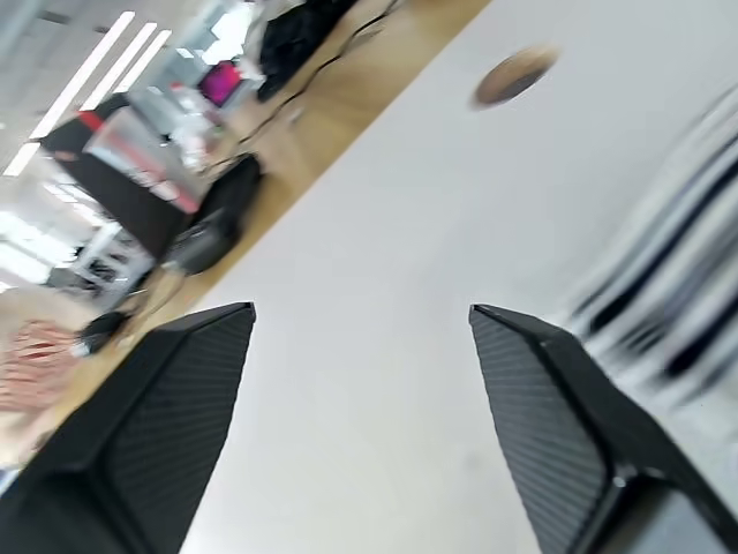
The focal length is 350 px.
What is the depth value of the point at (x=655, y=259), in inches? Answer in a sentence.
The depth of the point at (x=655, y=259) is 4.4 inches.
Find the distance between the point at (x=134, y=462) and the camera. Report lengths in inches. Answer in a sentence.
The depth of the point at (x=134, y=462) is 2.2 inches.
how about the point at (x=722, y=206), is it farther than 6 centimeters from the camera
Yes.
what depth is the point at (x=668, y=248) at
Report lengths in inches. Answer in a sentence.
Looking through the camera, the point at (x=668, y=248) is about 4.4 inches away.
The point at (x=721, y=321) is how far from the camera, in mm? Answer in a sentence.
In this image, the depth of the point at (x=721, y=321) is roughly 93 millimeters.
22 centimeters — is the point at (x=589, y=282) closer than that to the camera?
Yes.
